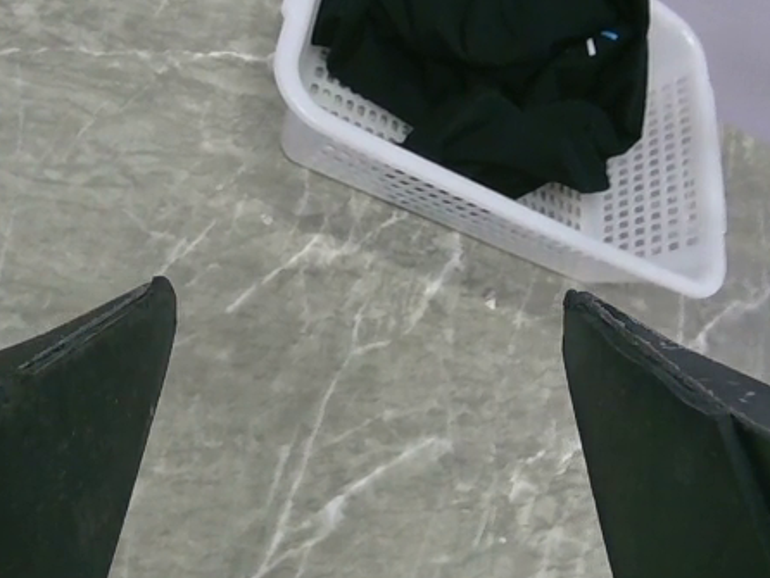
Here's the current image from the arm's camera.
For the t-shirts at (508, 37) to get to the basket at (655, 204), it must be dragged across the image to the right.
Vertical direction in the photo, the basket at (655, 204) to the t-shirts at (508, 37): up.
